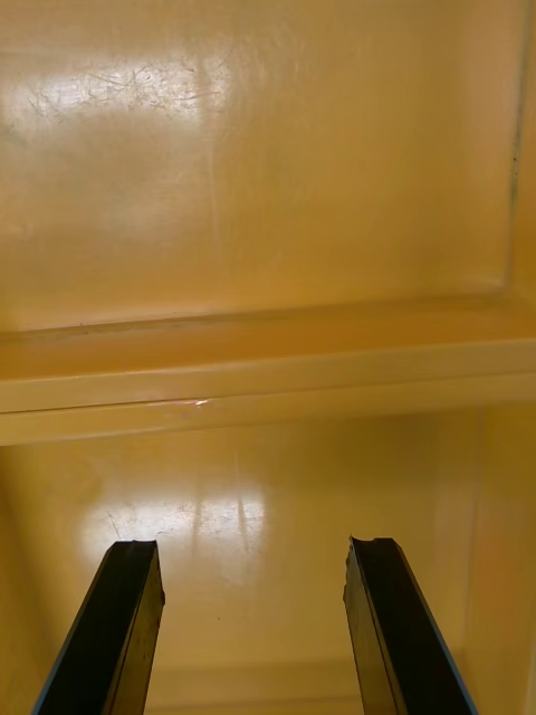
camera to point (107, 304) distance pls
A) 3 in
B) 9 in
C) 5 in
B
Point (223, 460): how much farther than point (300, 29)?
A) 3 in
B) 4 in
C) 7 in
A
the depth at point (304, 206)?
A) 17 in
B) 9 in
B
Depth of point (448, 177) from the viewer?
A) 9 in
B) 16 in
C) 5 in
A
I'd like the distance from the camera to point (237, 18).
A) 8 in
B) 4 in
A
